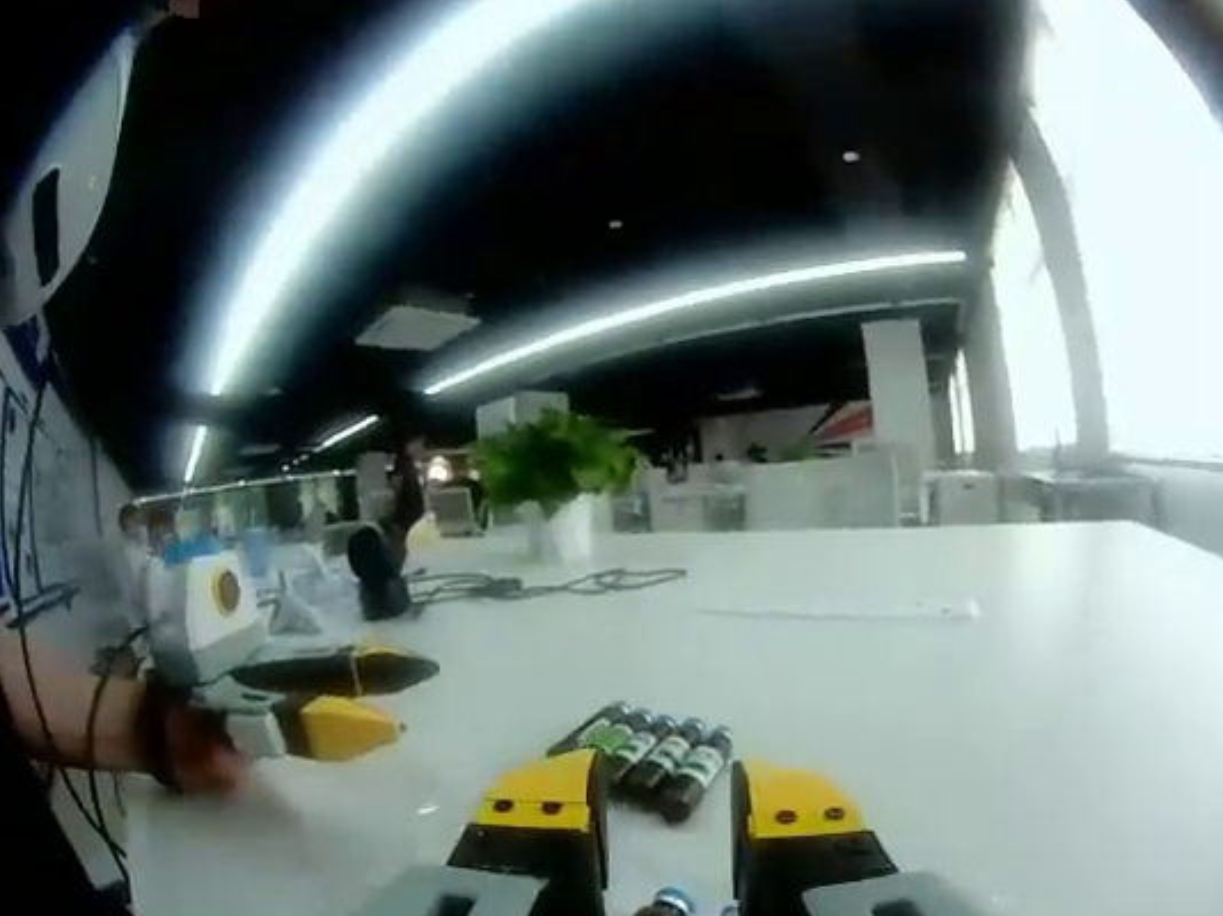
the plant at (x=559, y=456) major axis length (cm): 29.4
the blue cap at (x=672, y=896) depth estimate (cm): 13.3
